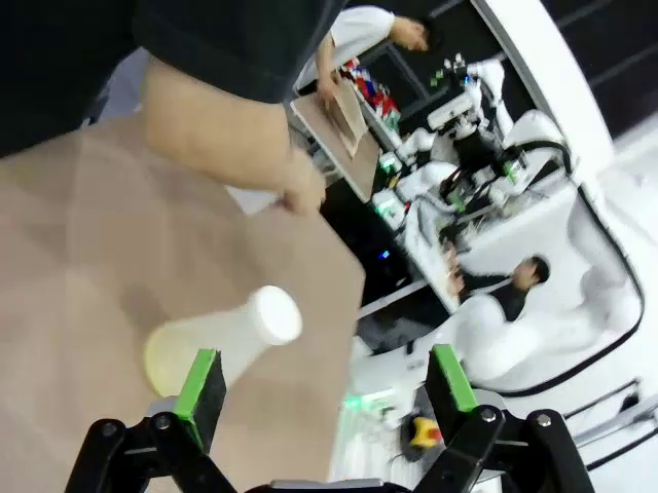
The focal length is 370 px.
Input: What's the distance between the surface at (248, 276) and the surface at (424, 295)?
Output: 2152 mm
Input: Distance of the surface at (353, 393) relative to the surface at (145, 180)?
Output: 670 mm
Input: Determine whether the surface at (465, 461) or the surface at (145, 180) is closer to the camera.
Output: the surface at (465, 461)
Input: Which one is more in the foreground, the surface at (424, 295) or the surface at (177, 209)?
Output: the surface at (177, 209)
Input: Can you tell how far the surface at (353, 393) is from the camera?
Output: 865 mm
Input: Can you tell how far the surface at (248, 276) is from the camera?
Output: 588 mm
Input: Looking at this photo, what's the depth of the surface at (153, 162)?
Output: 528 mm
